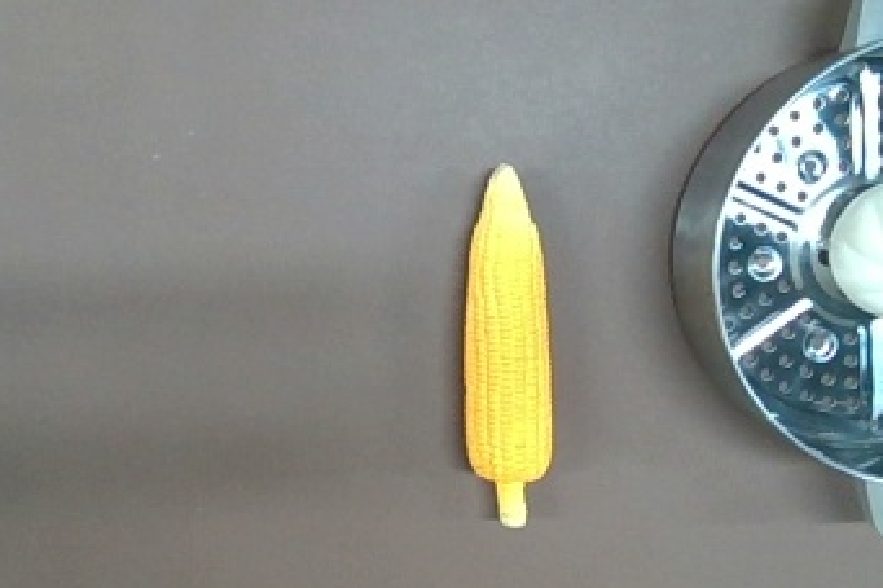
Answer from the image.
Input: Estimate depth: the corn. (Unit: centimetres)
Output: Roughly 56.3 cm from the viewpoint.
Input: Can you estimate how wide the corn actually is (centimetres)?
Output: Close to 4.7 cm.
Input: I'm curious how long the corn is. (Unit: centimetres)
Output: I'd put the corn at 21.0 cm.
